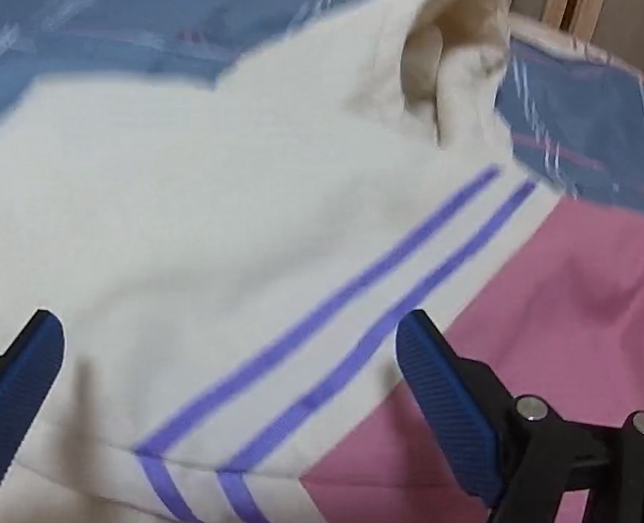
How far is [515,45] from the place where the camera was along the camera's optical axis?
0.66 metres

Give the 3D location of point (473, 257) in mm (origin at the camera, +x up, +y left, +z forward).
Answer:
(0, -67, 195)

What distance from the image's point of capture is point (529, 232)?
0.21 m

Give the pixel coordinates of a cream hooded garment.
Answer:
[169, 208]

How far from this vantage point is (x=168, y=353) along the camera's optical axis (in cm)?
14.5

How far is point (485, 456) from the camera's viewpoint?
0.07 metres

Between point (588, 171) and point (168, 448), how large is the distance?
18.76 inches

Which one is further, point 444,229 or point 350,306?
point 444,229

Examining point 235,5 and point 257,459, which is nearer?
point 257,459

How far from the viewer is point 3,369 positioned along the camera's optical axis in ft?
0.24

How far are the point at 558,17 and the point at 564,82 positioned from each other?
1.331ft

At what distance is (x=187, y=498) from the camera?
0.13 meters

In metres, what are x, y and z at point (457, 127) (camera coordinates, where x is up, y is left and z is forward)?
(0.095, -0.105, 0.322)

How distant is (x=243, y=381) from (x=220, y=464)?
0.093 ft

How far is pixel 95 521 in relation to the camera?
12.2 centimetres

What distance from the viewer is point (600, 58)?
2.410 feet

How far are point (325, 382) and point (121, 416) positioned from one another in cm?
6.7

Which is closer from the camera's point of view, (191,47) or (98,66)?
(98,66)
